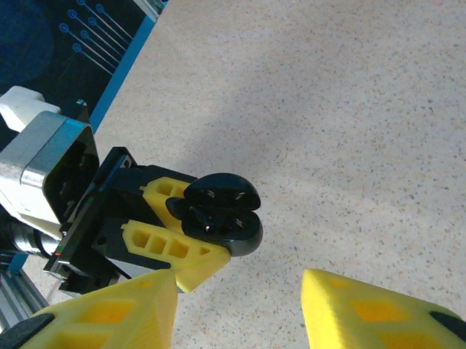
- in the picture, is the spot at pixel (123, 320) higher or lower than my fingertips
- lower
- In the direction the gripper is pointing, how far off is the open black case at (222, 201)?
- approximately 7.8 centimeters
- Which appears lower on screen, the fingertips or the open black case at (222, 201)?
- the fingertips
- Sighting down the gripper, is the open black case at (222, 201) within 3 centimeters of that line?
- yes
